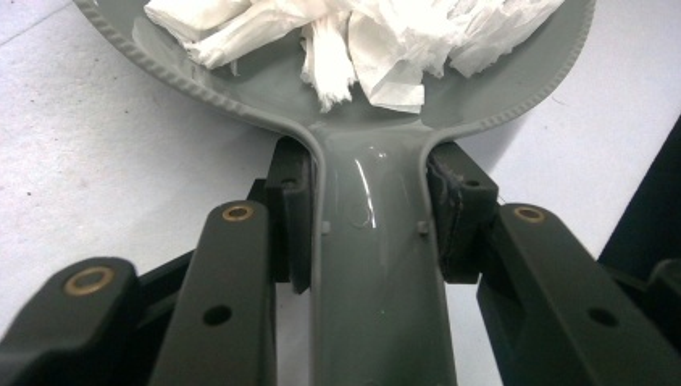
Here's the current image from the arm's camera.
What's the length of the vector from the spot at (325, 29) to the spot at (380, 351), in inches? 3.7
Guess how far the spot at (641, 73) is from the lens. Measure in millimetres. 158
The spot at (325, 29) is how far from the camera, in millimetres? 111
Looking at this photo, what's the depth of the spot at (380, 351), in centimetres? 8.1
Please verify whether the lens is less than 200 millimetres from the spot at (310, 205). Yes.
